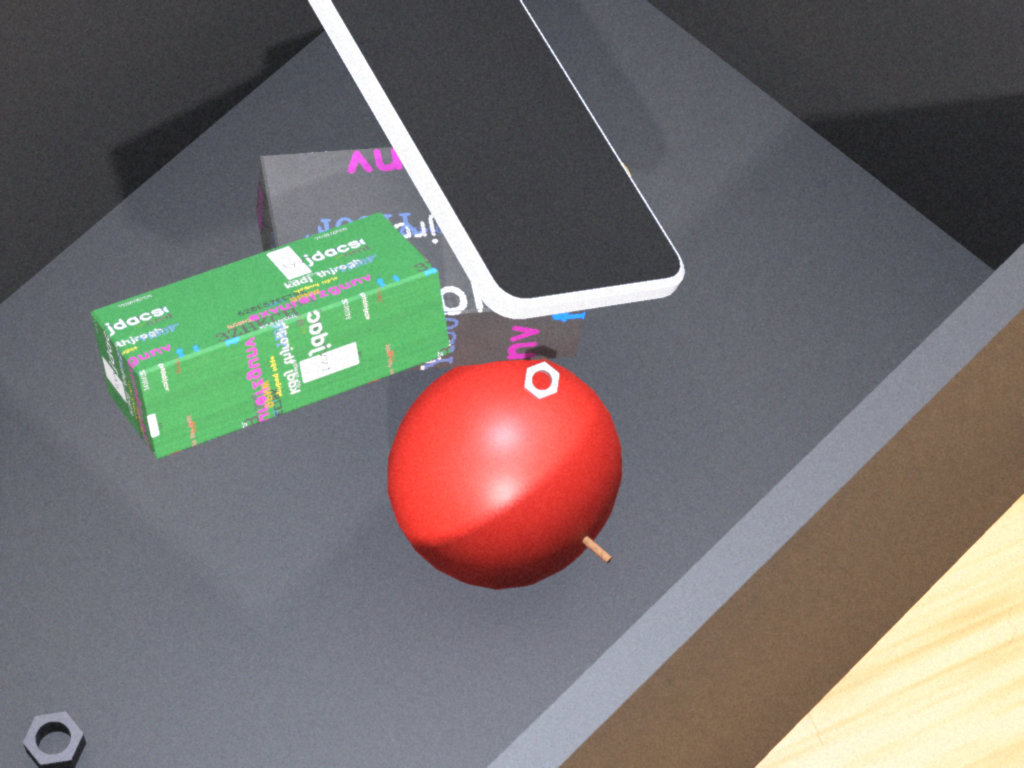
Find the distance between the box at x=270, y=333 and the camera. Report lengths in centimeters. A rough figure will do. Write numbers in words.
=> ninety centimetres
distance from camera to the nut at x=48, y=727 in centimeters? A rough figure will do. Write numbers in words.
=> ninety-nine centimetres
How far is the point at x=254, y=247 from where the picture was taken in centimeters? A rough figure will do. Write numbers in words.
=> one hundred eight centimetres
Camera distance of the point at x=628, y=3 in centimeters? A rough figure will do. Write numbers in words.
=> one hundred thirteen centimetres
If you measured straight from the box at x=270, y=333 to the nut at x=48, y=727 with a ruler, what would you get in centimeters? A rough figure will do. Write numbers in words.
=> seventeen centimetres
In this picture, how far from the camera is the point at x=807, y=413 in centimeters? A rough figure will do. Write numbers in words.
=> one hundred five centimetres
